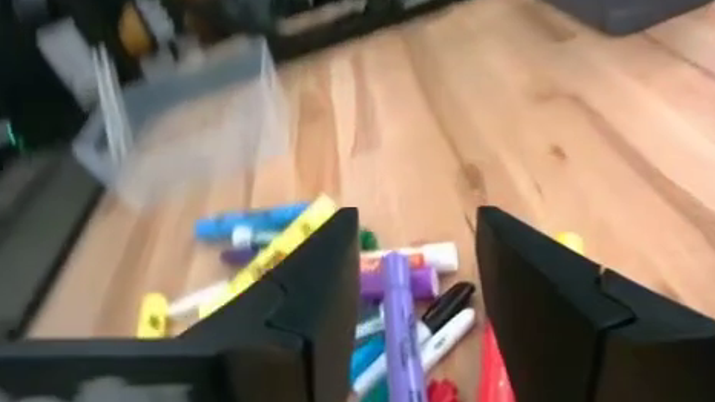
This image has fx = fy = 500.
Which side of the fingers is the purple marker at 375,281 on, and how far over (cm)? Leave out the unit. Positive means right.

-1.5

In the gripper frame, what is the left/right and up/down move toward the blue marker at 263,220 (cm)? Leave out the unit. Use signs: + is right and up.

(-10.6, -13.8)

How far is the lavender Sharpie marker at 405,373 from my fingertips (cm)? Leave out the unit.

17.1

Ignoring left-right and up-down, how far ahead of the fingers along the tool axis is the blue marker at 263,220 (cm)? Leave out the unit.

25.9

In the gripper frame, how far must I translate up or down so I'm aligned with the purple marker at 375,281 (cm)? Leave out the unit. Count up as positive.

-13.0

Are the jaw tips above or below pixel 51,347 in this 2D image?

above

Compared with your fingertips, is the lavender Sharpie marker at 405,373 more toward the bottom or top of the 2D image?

bottom

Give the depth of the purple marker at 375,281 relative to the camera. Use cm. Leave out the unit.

31.1

